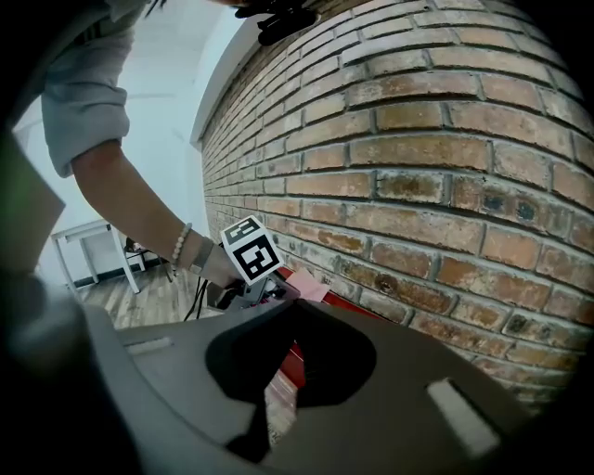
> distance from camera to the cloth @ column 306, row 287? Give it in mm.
Looks like 304 millimetres.
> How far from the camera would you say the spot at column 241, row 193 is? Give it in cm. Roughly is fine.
About 62 centimetres.
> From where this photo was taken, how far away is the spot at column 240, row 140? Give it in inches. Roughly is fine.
Estimated at 22 inches.
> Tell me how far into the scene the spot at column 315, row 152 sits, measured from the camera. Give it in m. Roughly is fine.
The depth is 0.30 metres.
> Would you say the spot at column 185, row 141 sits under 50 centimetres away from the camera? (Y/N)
N
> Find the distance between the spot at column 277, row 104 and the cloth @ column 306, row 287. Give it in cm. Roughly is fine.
It comes to 53 centimetres.
